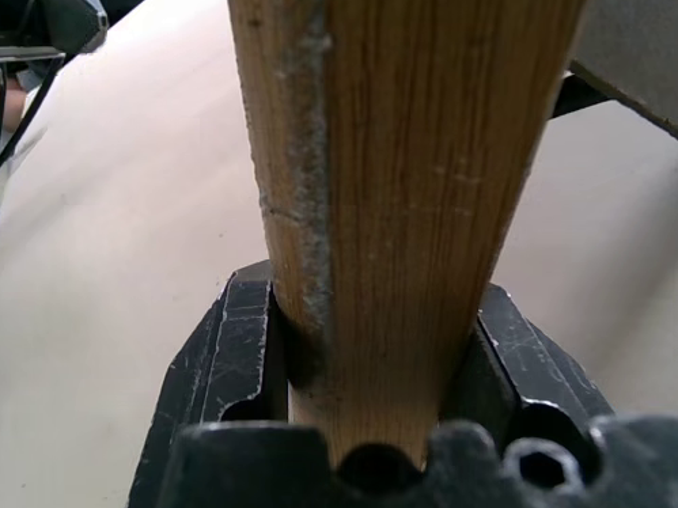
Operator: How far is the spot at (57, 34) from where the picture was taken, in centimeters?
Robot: approx. 21.8 centimeters
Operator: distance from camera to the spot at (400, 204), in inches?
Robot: approx. 2.4 inches
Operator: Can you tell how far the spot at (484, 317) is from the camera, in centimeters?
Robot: approx. 7.9 centimeters
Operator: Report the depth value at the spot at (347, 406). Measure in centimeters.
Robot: approx. 8.4 centimeters
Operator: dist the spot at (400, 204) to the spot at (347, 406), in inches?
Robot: approx. 1.5 inches
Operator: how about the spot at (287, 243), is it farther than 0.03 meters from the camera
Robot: yes
